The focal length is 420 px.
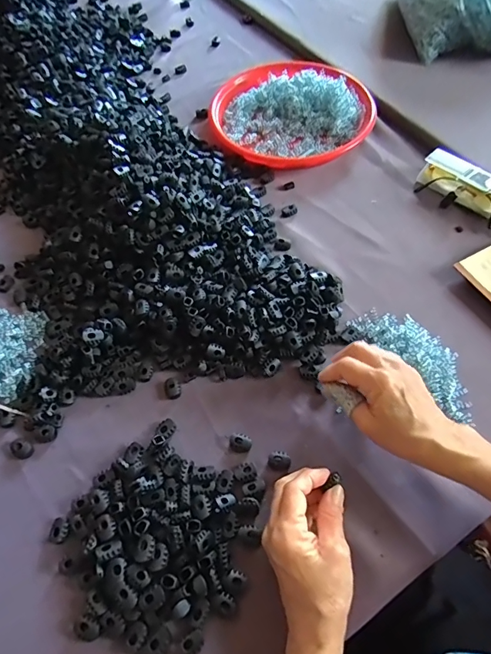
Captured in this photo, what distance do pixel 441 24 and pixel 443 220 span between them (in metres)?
0.40

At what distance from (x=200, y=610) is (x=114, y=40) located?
37.22 inches

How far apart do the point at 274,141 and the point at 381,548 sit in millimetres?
568

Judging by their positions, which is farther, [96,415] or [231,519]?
[96,415]

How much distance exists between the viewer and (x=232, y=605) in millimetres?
346

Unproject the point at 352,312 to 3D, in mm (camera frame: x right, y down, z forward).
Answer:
(127, -17, 493)

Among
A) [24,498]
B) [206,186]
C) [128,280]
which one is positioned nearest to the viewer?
[24,498]

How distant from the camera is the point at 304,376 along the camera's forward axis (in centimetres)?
45.1

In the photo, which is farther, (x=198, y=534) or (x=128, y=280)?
(x=128, y=280)

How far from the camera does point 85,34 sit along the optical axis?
0.79m

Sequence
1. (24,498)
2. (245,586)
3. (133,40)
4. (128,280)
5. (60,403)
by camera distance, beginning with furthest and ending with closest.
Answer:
(133,40), (128,280), (60,403), (24,498), (245,586)

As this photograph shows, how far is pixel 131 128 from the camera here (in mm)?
572

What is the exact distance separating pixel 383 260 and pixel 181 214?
26.2 cm

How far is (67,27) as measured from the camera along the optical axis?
78.4 cm

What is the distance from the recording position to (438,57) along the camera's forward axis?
2.448 ft

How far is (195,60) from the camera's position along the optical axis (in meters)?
0.81

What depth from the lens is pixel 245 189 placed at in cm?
59.2

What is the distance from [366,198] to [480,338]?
244 millimetres

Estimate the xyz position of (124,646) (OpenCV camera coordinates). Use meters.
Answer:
(-0.099, 0.263, 0.342)

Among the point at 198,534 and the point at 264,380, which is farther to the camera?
the point at 264,380

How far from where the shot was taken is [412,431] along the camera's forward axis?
341mm

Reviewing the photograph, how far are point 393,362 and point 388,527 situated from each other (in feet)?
0.49

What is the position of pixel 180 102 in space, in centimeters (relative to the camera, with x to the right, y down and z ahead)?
(-11.5, -39.4, 72.7)
